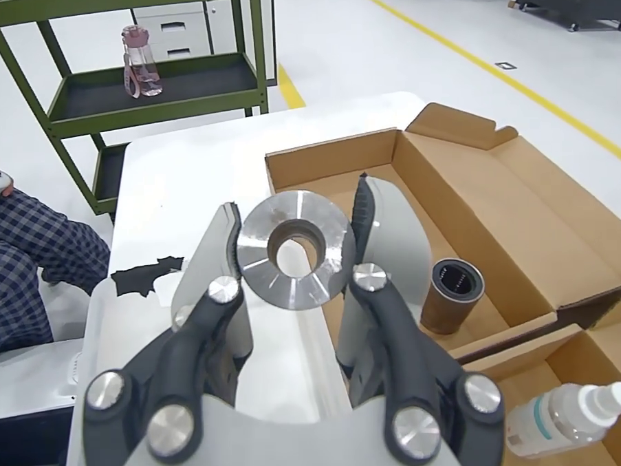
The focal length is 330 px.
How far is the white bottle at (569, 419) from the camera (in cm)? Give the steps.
Real size ≈ 4.1 cm
Edges: (561, 385), (577, 447)
Size in pixels = √((577 - 561)² + (447 - 385)²) = 64 px
Distance from the camera = focal length × real size / size in pixels = 330 × 4.1 / 64 = 21.1 cm
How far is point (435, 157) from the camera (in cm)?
46.1
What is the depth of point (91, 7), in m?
0.780
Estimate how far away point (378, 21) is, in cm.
287.8
